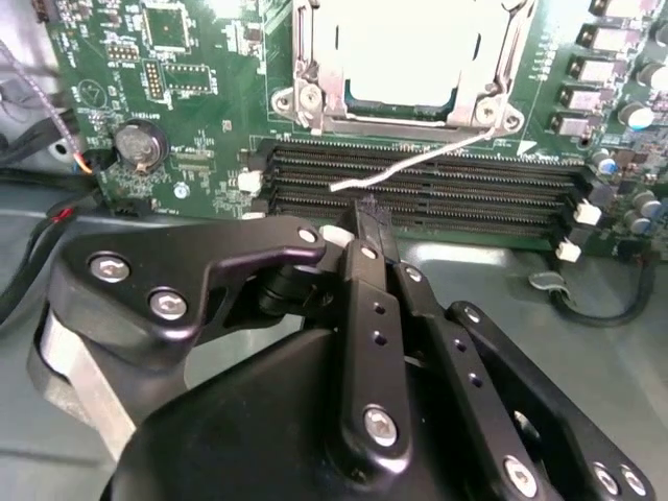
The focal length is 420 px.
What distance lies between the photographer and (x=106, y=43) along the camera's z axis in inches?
6.50

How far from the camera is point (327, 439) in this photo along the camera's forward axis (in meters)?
0.064

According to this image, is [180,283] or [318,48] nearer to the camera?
[180,283]

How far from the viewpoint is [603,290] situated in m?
0.187

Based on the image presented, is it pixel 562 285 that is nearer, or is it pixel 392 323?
pixel 392 323

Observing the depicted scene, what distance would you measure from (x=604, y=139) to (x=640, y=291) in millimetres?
67

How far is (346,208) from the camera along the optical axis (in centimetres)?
19.7

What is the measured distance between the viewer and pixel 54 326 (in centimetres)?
7.2

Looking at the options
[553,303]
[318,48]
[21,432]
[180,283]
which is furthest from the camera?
[553,303]

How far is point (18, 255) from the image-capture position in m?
0.191

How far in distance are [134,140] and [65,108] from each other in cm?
5.0

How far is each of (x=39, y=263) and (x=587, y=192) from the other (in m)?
0.229

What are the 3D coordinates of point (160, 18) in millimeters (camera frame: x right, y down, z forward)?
(-66, -88, 157)

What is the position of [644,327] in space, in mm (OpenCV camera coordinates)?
(131, 34, 171)

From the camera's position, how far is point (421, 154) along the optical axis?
178 mm

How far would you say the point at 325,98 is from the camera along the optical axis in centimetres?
16.4

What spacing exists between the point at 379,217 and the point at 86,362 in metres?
0.106

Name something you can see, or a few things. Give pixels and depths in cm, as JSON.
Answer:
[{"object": "cpu cover", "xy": [311, 47], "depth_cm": 15.2}, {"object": "thin locking lever", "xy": [418, 161], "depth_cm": 17.9}]
